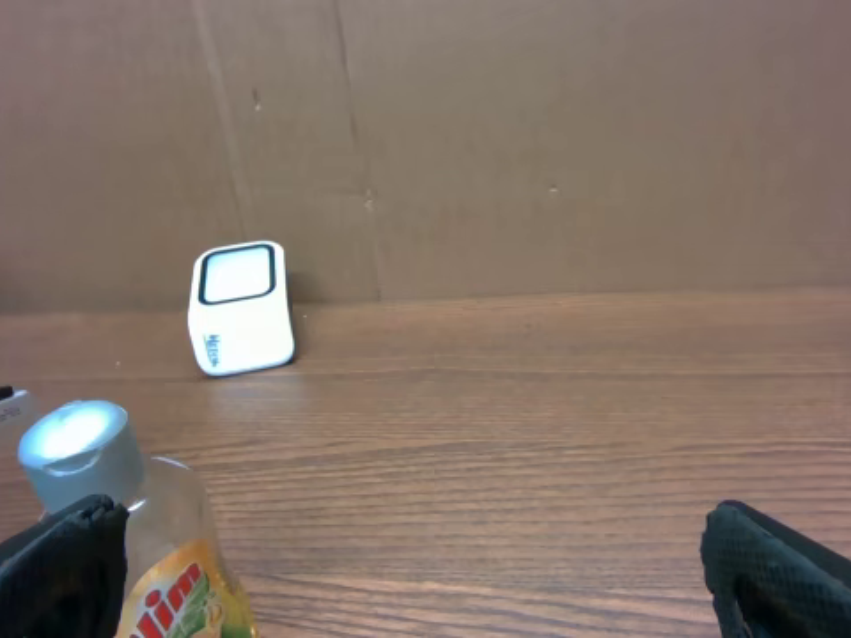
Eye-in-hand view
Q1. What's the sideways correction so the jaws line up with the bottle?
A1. Roughly 10.5cm to the left.

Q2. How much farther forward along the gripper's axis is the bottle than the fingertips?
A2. 6.6cm.

